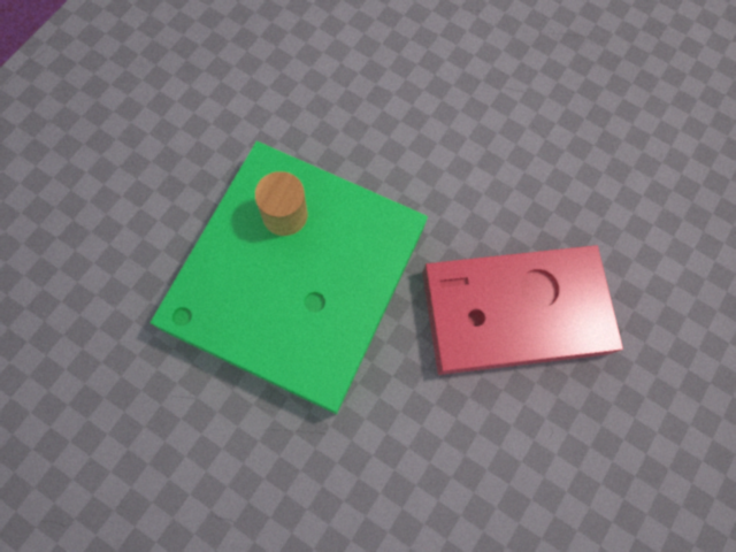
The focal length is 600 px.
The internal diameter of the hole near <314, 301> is 1.4 cm.
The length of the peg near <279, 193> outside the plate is 3.6 cm.
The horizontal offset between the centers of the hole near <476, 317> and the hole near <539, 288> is 5.1 cm.
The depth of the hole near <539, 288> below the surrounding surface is 0.5 cm.
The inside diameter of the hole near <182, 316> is 1.3 cm.
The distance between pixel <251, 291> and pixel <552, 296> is 21.2 cm.
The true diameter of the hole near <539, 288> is 2.8 cm.
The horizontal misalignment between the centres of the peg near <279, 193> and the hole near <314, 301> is 6.7 cm.
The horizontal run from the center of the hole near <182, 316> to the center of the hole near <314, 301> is 8.9 cm.
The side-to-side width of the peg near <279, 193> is 3.2 cm.
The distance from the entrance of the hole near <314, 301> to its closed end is 0.5 cm.
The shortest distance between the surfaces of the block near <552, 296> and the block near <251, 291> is 1.2 cm.
